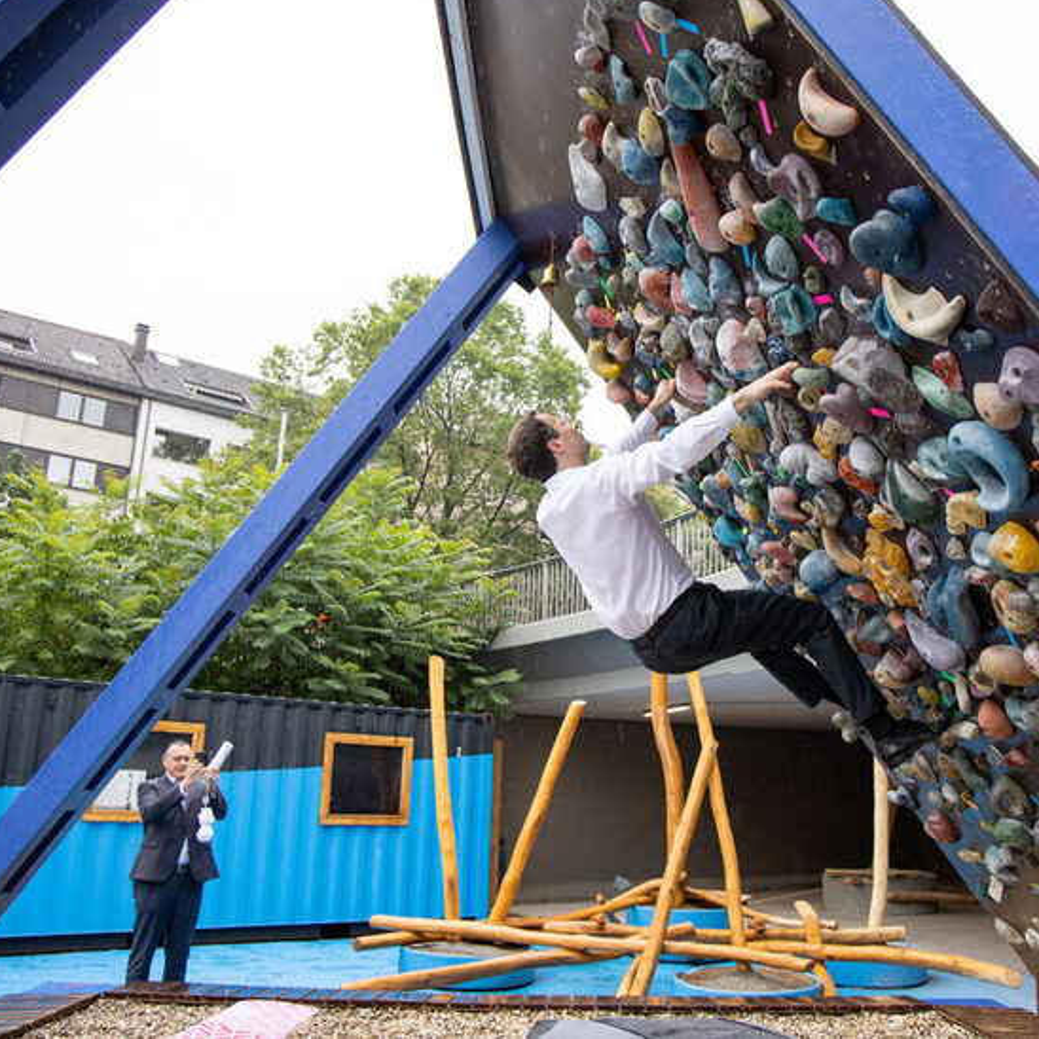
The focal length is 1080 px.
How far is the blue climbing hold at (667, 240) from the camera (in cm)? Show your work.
Endpoints: (657, 212), (672, 268)
True span ≈ 13.1 cm
Apparent span = √((672 − 657)² + (268 − 212)²) = 58 px
Distance = focal length × true span / apparent span = 1080 × 13.1 / 58 = 243.9 cm
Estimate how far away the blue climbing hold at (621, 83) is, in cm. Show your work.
Endpoints: (616, 55), (625, 105)
True span ≈ 10.5 cm
Apparent span = √((625 − 616)² + (105 − 55)²) = 51 px
Distance = focal length × true span / apparent span = 1080 × 10.5 / 51 = 222.4 cm
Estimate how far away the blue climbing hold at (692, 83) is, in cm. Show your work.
Endpoints: (689, 48), (689, 111)
True span ≈ 11.4 cm
Apparent span = 111 − 48 = 63 px
Distance = focal length × true span / apparent span = 1080 × 11.4 / 63 = 195.4 cm
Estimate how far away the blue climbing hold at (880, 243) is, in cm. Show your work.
Endpoints: (848, 243), (920, 243)
True span ≈ 11.7 cm
Apparent span = 920 − 848 = 72 px
Distance = focal length × true span / apparent span = 1080 × 11.7 / 72 = 175.5 cm
